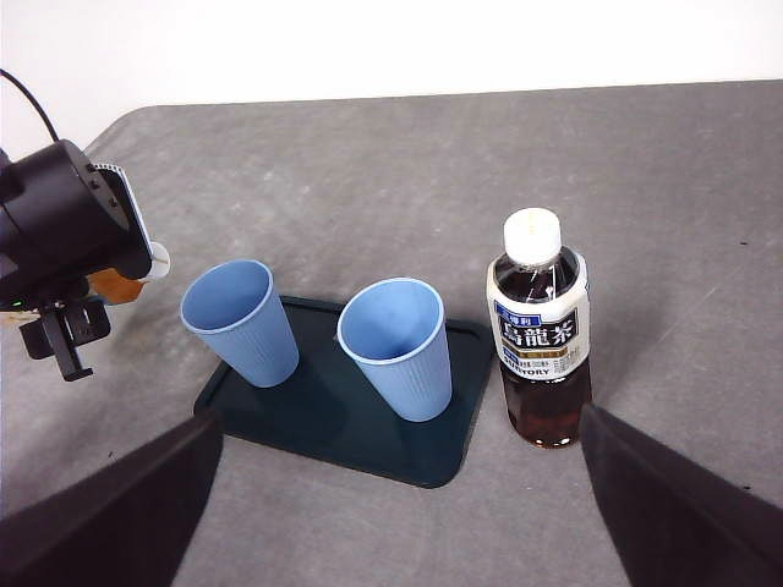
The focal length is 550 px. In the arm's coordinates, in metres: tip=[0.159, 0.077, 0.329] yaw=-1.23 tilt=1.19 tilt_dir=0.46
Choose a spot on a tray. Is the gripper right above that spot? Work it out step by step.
Tray: at (356, 429)
Going straight down, the gripper lands: below the picture
Offset right in the picture ≈ -0.125 m
Offset up in the picture ≈ 0.194 m
Picture right, in the arm's axes = (cos(yaw), sin(yaw)) = (cos(-1.23), sin(-1.23)) = (0.334, -0.942)
Picture up, in the arm's axes = (-sin(yaw), cos(yaw)) = (0.942, 0.334)
Move = offset right · picture right + offset up · picture up = -0.125 · (0.334, -0.942) + 0.194 · (0.942, 0.334) = (0.141, 0.183) m
New position = tip + move = (0.159, 0.077) + (0.141, 0.183) = (0.300, 0.260) m
Distance to move = √(0.141² + 0.183²) = 0.231 m
Lined up (within 0.02 m)? 0.231 ≥ 0.02, so no
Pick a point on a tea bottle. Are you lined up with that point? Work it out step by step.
Tea bottle: at (540, 336)
Going straight down, the gripper lands: below the picture
Offset right in the picture ≈ 0.039 m
Offset up in the picture ≈ 0.153 m
Picture right, in the arm's axes = (cos(yaw), sin(yaw)) = (cos(-1.23), sin(-1.23)) = (0.334, -0.942)
Picture up, in the arm's axes = (-sin(yaw), cos(yaw)) = (0.942, 0.334)
Move = offset right · picture right + offset up · picture up = 0.039 · (0.334, -0.942) + 0.153 · (0.942, 0.334) = (0.157, 0.014) m
New position = tip + move = (0.159, 0.077) + (0.157, 0.014) = (0.316, 0.091) m
Distance to move = √(0.157² + 0.014²) = 0.158 m
Lined up (within 0.02 m)? 0.158 ≥ 0.02, so no
